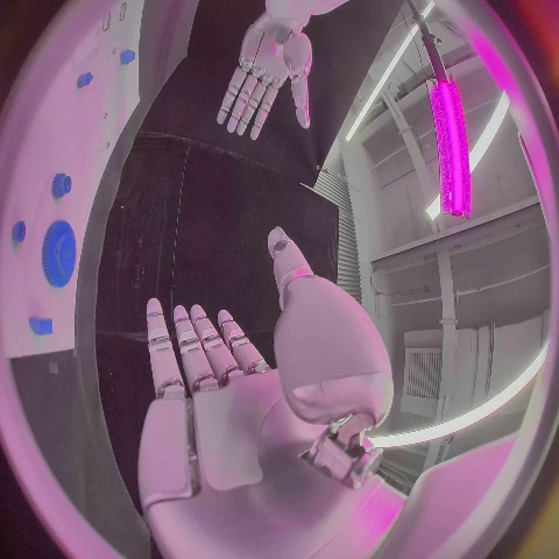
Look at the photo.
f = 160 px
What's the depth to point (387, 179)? Approximately 6.7 ft.
